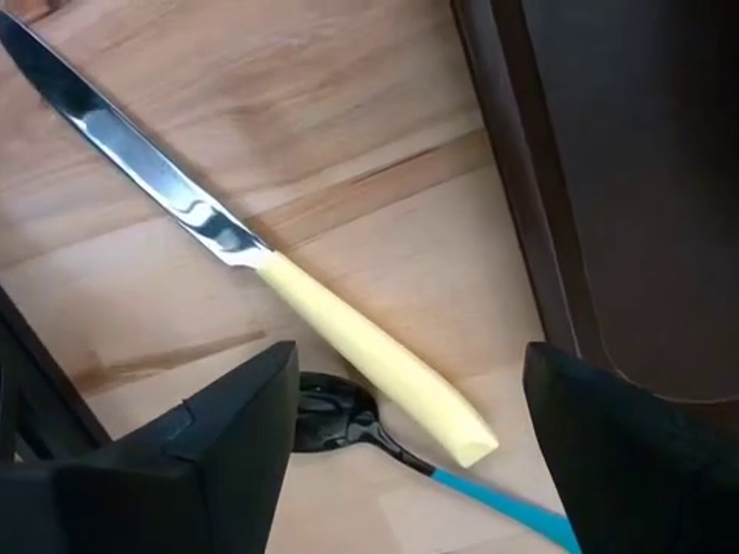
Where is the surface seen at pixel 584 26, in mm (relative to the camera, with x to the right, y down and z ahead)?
(62, -72, 143)

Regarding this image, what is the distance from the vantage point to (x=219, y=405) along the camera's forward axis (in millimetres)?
74

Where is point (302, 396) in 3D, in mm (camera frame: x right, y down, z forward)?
(-26, 46, 191)

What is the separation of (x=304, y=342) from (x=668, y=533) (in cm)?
14.0

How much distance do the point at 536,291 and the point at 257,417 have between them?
4.20 inches

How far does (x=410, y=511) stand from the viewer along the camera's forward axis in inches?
8.69

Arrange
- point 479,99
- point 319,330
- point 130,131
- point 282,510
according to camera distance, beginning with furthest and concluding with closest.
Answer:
point 282,510 → point 319,330 → point 130,131 → point 479,99

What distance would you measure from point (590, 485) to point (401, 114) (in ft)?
0.381

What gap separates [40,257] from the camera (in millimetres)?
177

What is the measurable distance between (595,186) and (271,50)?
0.360 feet

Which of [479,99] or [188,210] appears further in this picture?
[188,210]

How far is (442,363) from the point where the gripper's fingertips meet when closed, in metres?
0.084

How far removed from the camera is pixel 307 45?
0.148m

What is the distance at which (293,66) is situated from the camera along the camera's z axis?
151 millimetres

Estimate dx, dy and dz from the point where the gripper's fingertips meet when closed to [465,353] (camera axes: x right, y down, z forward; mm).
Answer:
(25, 9, 79)

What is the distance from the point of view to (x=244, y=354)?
19.0cm

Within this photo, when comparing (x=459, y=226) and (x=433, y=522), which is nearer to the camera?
(x=459, y=226)

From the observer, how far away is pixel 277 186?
16.5 centimetres

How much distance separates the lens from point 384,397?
7.74 inches

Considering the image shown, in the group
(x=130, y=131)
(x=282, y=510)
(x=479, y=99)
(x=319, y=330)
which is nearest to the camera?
(x=479, y=99)

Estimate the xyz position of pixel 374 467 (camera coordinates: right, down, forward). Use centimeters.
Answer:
(0.2, 8.1, 21.0)

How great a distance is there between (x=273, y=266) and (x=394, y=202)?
4.8 centimetres

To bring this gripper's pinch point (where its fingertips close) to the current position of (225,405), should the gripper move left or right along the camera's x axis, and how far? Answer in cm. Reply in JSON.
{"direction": "left", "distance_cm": 3.2}

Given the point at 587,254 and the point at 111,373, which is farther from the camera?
the point at 111,373

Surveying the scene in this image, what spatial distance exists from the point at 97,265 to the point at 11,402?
5.6 centimetres

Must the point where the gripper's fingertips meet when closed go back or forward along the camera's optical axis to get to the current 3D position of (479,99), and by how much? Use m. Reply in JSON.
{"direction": "forward", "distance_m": 0.028}

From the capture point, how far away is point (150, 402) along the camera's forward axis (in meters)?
0.200
